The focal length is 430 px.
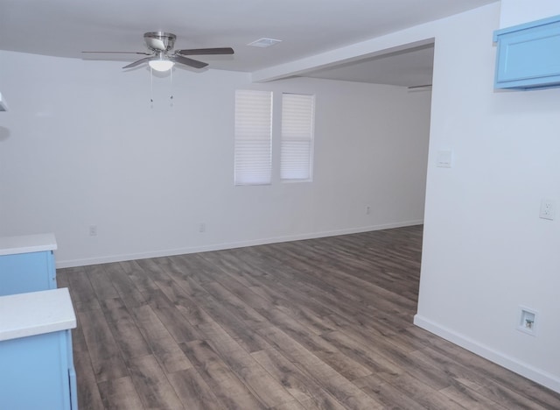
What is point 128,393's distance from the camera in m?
2.56

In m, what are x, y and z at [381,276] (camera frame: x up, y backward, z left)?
(-0.81, -4.86, -1.15)

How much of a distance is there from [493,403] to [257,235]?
4.11m

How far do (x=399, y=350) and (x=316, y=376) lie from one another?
0.72m

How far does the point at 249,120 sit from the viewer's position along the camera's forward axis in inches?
236

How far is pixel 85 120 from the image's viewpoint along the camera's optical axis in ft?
16.1

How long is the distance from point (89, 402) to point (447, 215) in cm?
270

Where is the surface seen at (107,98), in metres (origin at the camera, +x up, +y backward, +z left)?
(1.23, -4.99, 2.01)

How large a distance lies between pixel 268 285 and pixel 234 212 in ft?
5.76

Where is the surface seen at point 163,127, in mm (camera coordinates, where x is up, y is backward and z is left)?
(960, -5332, 1448)

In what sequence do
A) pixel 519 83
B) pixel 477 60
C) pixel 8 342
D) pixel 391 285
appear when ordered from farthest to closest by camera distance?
pixel 391 285
pixel 477 60
pixel 519 83
pixel 8 342

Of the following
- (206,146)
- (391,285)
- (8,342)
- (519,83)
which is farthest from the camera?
(206,146)

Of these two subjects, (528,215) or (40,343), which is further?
(528,215)

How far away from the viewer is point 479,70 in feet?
9.71

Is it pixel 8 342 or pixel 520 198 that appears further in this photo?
pixel 520 198

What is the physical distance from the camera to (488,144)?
2945mm

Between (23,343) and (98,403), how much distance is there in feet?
3.69

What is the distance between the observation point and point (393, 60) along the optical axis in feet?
16.0

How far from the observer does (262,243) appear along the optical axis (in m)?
6.28

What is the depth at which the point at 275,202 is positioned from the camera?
6320mm

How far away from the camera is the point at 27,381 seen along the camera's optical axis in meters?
1.56

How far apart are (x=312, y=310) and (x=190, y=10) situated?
8.57 ft
